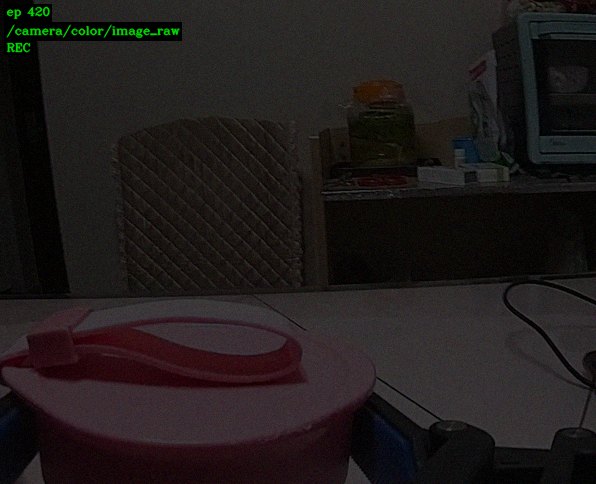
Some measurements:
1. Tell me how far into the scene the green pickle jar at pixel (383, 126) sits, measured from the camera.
~1.17 m
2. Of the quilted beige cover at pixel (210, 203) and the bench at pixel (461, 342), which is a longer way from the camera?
the quilted beige cover
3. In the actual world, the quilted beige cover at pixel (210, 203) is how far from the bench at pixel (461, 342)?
~0.87 m
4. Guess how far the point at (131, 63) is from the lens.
~1.36 m
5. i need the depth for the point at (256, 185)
~1.24 m
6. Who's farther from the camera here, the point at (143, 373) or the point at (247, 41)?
the point at (247, 41)
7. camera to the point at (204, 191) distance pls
~1.24 m
